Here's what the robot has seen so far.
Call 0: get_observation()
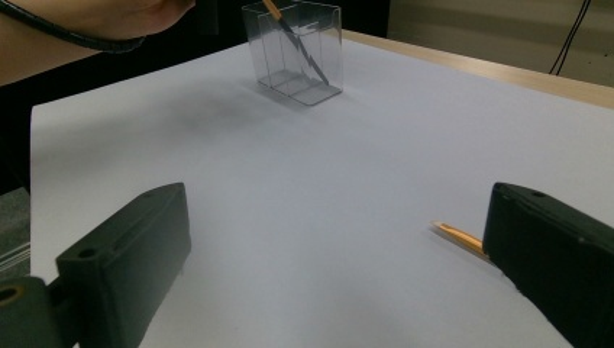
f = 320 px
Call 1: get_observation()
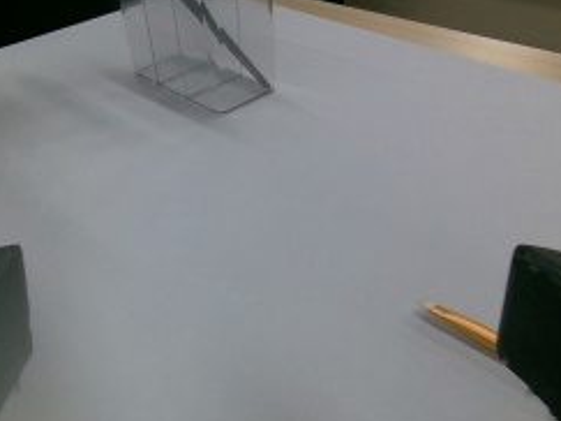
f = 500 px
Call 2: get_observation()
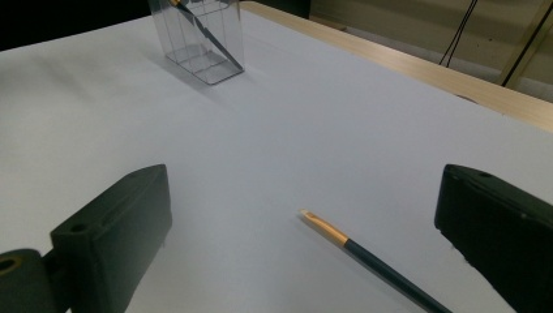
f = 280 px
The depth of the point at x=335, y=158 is 0.261 metres.
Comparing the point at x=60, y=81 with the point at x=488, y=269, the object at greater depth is the point at x=60, y=81.
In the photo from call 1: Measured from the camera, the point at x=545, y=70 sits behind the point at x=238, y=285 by 0.212 metres.
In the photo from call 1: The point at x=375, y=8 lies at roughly 1.671 metres from the camera.
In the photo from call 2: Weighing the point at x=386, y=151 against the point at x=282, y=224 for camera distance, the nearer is the point at x=282, y=224.
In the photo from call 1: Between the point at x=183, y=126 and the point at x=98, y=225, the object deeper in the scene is the point at x=183, y=126.
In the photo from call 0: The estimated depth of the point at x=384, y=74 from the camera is 0.432 metres.
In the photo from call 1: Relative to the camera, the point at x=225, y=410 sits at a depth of 0.188 metres.
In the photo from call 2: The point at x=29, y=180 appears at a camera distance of 0.250 metres.
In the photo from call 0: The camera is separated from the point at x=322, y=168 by 0.287 metres.
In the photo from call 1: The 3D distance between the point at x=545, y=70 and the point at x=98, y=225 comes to 0.388 metres.
